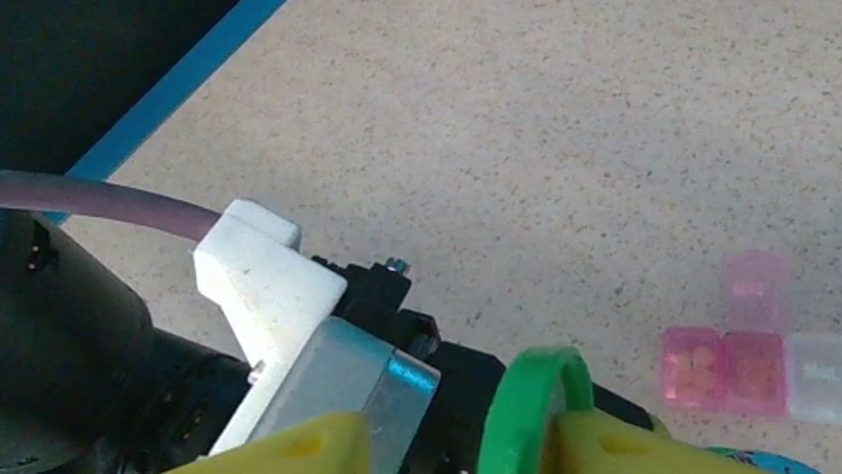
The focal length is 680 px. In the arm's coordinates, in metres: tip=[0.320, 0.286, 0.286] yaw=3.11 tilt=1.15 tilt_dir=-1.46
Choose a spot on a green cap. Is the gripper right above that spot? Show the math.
Green cap: at (536, 376)
Where the gripper would land: below the picture
Offset right in the picture ≈ 0.015 m
Offset up in the picture ≈ 0.000 m
Picture right, in the arm's axes = (cos(yaw), sin(yaw)) = (cos(3.11), sin(3.11)) = (-1.000, 0.032)
Picture up, in the arm's axes = (-sin(yaw), cos(yaw)) = (-0.032, -1.000)
Move = offset right · picture right + offset up · picture up = 0.015 · (-1.000, 0.032) + 0.000 · (-0.032, -1.000) = (-0.015, 0.000) m
New position = tip + move = (0.320, 0.286) + (-0.015, 0.000) = (0.305, 0.286) m
Distance to move = √((-0.015)² + 0.000²) = 0.015 m
Lined up (within 0.02 m)? 0.015 < 0.02, so yes
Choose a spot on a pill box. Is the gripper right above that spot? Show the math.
Pill box: at (798, 367)
Where the gripper would land: below the picture
Offset right in the picture ≈ 0.091 m
Offset up in the picture ≈ 0.101 m
Picture right, in the arm's axes = (cos(yaw), sin(yaw)) = (cos(3.11), sin(3.11)) = (-1.000, 0.032)
Picture up, in the arm's axes = (-sin(yaw), cos(yaw)) = (-0.032, -1.000)
Move = offset right · picture right + offset up · picture up = 0.091 · (-1.000, 0.032) + 0.101 · (-0.032, -1.000) = (-0.094, -0.098) m
New position = tip + move = (0.320, 0.286) + (-0.094, -0.098) = (0.226, 0.188) m
Distance to move = √((-0.094)² + (-0.098)²) = 0.136 m
Lined up (within 0.02 m)? 0.136 ≥ 0.02, so no
